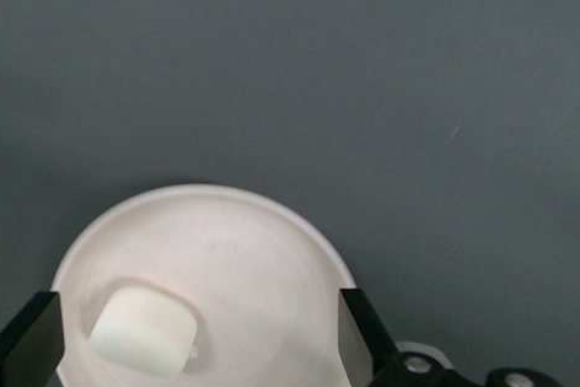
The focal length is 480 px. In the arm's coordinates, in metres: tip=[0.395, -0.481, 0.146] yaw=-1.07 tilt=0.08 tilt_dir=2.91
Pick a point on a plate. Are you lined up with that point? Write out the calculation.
Plate: at (253, 247)
Going straight down, the gripper lands at: (227, 207)
Gap right in the image ~ 0.016 m
Gap up in the image ~ -0.028 m
Image right, in the arm's axes = (cos(yaw), sin(yaw)) = (cos(-1.07), sin(-1.07)) = (0.480, -0.877)
Image up, in the arm's axes = (-sin(yaw), cos(yaw)) = (0.877, 0.480)
Move = gap right * image right + gap up * image up = 0.016 * (0.480, -0.877) + (-0.028) * (0.877, 0.480) = (-0.017, -0.027) m
Goal = tip + move = (0.395, -0.481) + (-0.017, -0.027) = (0.378, -0.508) m
Length of the move = sqrt((-0.017)**2 + (-0.027)**2) = 0.032 m
Lined up (within 0.02 m)? 0.032 >= 0.02, so no
